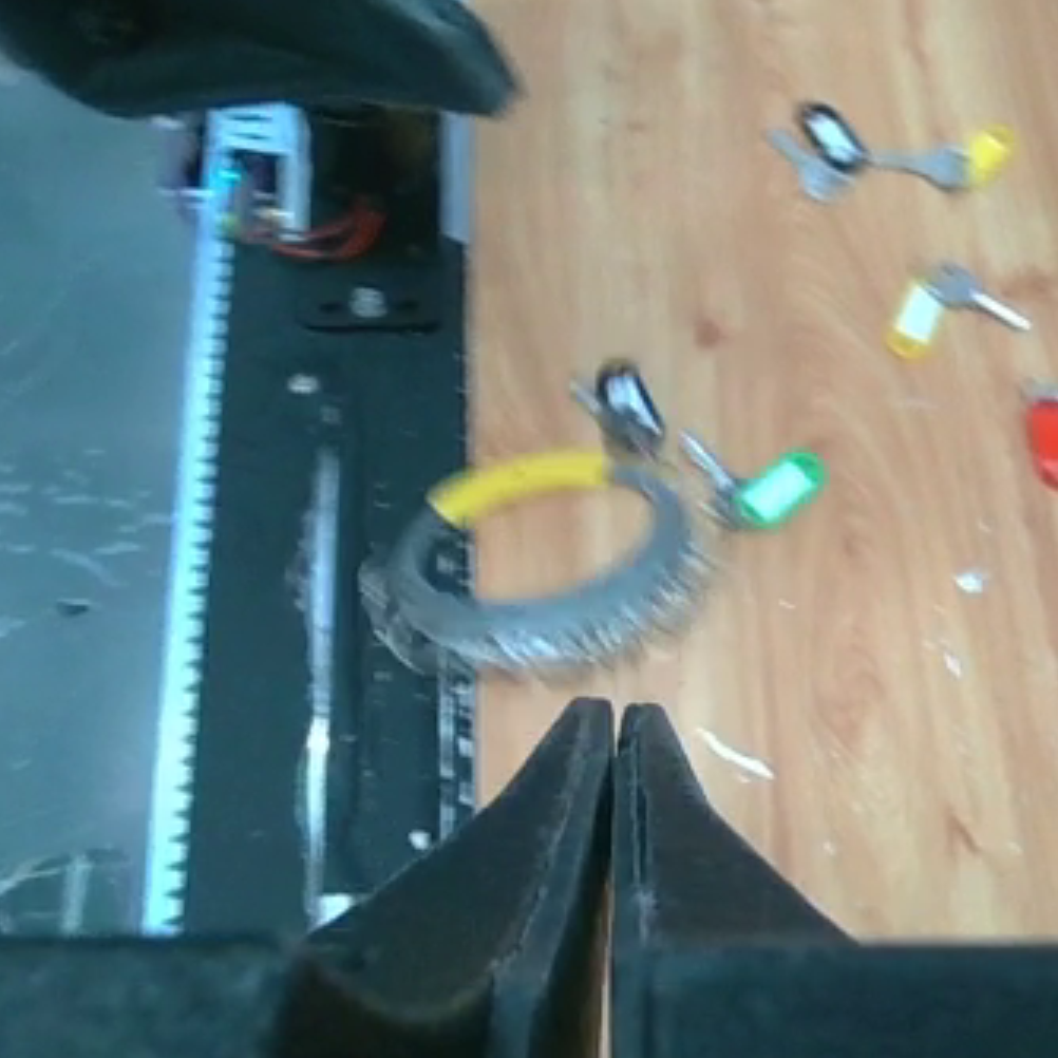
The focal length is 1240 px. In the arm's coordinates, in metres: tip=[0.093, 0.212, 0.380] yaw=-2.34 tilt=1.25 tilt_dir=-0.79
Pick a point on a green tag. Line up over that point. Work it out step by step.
Green tag: pixel (764, 502)
Going straight down, the gripper lands at: (583, 966)
Offset right in the image ~ 0.078 m
Offset up in the image ~ 0.205 m
Image right, in the arm's axes = (cos(yaw), sin(yaw)) = (cos(-2.34), sin(-2.34)) = (-0.696, -0.718)
Image up, in the arm's axes = (-sin(yaw), cos(yaw)) = (0.718, -0.696)
Move = offset right * image right + offset up * image up = 0.078 * (-0.696, -0.718) + 0.205 * (0.718, -0.696) = (0.093, -0.199) m
Goal = tip + move = (0.093, 0.212) + (0.093, -0.199) = (0.186, 0.013) m
Distance to move = sqrt(0.093**2 + (-0.199)**2) = 0.220 m
Already lined up (within 0.02 m)? 0.220 >= 0.02, so no
